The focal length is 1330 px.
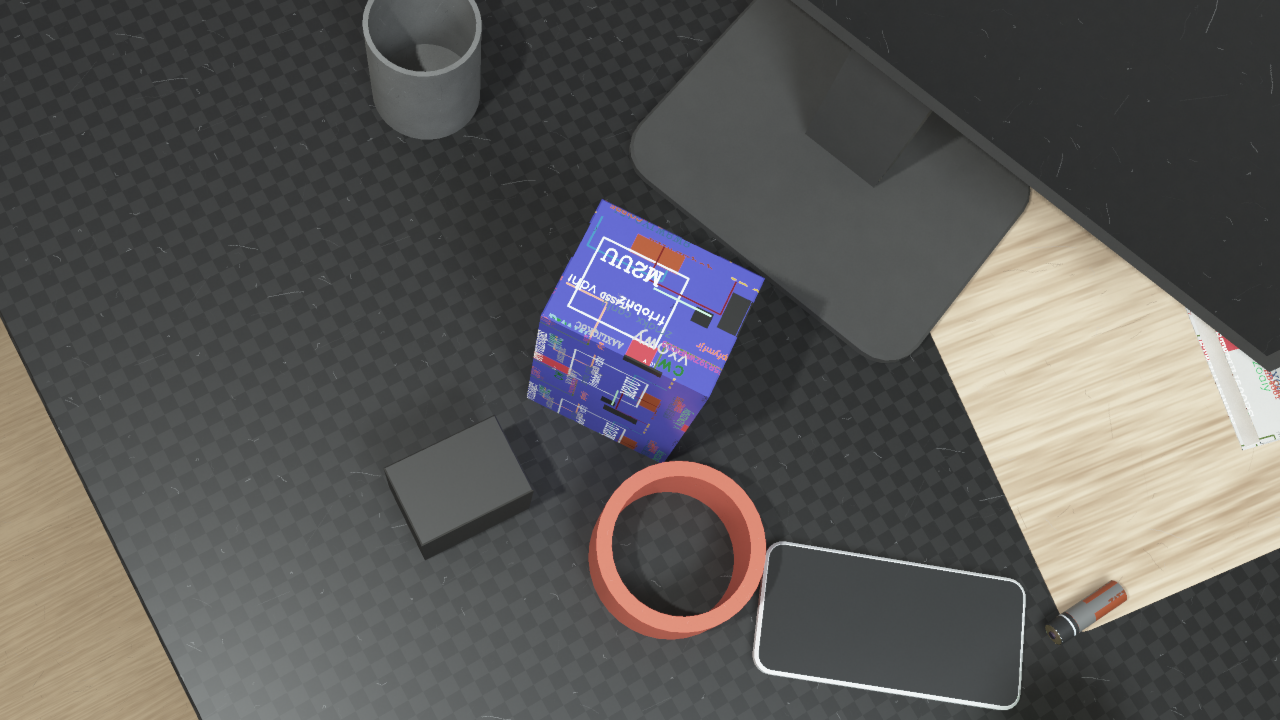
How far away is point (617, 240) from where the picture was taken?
2.103 feet

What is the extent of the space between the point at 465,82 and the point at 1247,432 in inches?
20.45

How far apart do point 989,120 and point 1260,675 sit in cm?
37.6

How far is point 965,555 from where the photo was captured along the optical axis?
2.566ft

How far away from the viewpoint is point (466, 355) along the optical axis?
30.63 inches

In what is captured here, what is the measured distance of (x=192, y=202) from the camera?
30.83 inches

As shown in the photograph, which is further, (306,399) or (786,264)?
(786,264)

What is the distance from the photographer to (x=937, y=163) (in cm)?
84.0

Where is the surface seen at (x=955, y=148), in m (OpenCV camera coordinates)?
(0.201, -0.135, 0.845)

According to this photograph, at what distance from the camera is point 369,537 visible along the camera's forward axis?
742mm

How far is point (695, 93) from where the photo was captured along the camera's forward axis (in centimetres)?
83.2

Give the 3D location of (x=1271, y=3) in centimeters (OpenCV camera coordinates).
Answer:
(24.4, -13.8, 51.2)

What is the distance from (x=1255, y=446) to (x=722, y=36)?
0.42m

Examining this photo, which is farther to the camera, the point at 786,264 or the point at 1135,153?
the point at 786,264

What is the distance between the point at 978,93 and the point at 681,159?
207mm

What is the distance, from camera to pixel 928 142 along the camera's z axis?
84.3 centimetres

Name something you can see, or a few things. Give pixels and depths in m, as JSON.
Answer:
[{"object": "battery", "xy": [1086, 612], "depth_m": 0.766}, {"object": "box", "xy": [459, 486], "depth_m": 0.699}]

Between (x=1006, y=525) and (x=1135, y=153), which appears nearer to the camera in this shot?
(x=1135, y=153)
